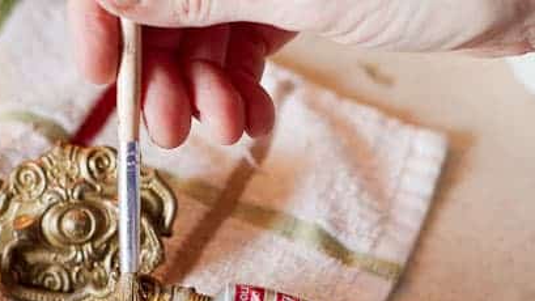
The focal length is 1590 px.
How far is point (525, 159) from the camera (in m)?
0.631
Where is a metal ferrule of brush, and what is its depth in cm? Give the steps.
Pixel: (128, 207)
Edge pixels: (128, 272), (130, 141)
Size in the image = √((130 − 128)² + (272 − 141)²) = 131 px
Real size ≈ 4.2 cm
Distance = focal length × real size / size in the image = 1590 × 4.2 / 131 = 51.0 cm
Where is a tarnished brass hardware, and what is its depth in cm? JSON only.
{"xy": [69, 224], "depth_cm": 55.1}
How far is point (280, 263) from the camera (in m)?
0.583
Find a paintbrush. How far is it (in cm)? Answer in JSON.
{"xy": [130, 168], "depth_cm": 50.5}
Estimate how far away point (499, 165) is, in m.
0.629
